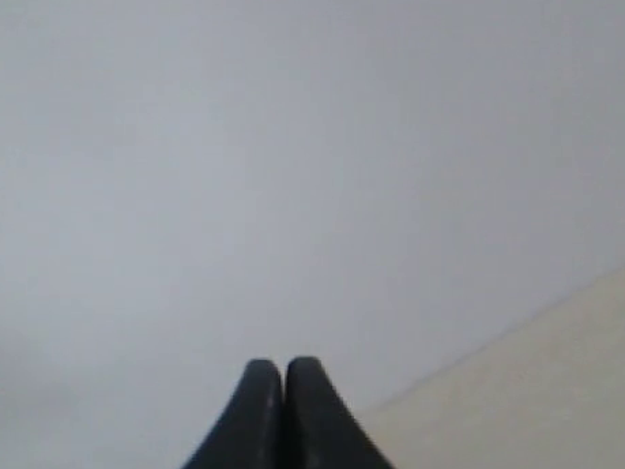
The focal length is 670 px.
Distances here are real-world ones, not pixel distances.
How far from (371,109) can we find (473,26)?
104 millimetres

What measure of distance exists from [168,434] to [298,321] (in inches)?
5.96

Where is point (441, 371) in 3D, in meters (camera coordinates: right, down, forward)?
(0.120, 0.127, 0.631)

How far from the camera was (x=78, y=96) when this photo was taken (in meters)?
0.478

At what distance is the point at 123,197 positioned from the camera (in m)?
0.511

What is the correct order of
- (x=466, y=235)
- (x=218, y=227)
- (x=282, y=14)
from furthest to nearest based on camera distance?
(x=466, y=235), (x=218, y=227), (x=282, y=14)

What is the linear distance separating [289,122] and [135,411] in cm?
27.7

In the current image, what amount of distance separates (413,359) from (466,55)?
27.2cm

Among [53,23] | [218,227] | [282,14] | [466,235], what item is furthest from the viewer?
[466,235]

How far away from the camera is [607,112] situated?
0.592 meters

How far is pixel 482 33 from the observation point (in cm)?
54.4

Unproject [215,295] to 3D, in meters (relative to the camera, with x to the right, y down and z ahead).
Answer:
(-0.080, 0.050, 0.555)

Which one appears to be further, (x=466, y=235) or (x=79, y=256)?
(x=466, y=235)

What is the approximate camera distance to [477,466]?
0.501 meters

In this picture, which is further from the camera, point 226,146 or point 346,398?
point 346,398

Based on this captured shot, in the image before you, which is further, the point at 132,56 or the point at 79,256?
the point at 79,256

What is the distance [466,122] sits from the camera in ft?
1.847

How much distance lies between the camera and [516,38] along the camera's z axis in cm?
55.1

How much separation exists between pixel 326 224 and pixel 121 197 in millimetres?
166

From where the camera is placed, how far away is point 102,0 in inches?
18.09

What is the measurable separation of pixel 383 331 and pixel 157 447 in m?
0.223

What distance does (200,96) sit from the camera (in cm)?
50.1

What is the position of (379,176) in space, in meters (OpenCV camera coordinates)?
(0.055, -0.048, 0.558)
